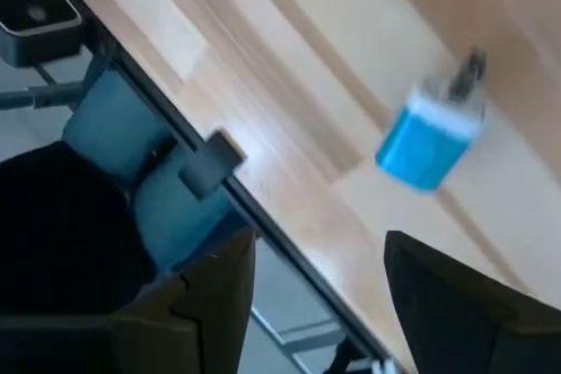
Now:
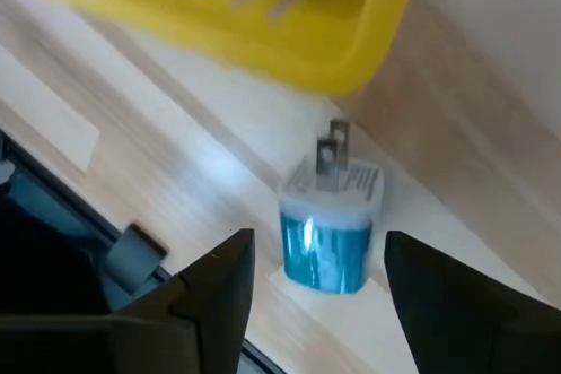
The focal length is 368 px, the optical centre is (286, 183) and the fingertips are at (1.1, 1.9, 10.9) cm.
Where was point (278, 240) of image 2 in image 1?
[363, 144]
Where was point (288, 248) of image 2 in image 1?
[395, 138]
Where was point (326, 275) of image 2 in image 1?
[415, 168]
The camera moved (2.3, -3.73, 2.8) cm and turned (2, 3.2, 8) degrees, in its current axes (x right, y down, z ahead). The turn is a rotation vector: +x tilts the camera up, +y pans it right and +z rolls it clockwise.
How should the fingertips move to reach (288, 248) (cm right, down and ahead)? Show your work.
Same point in image 1: (395, 138)
Lens distortion: small
Without the rotation = (395, 138) rotated by (-2, -3.2, -8) degrees = (366, 138)
Parallax in y = 138 - 248 = -110 px
Pixels from centre = 138 - 183 = -45 px
Depth = (focal length * move down - pixels from centre * move ahead) / parallax = (368 * (-3.73) - (-45) * 2.8) / (-110) = (-1372.64 - (-126)) / (-110) = -1246.64 / (-110) = 11.3 cm
Right of the camera = (x - centre x) * depth / focal length = (288 - 286) * 11.3 / 368 = 0.1 cm
Down from the camera = (y - centre y) * depth / focal length = (248 - 183) * 11.3 / 368 = 2.0 cm
From the fingertips = (right, down, depth) - fingertips = (0.1, 2.0, 11.3) - (1.1, 1.9, 10.9) = (-1.0, 0.1, 0.4) cm
Between the fingers? yes
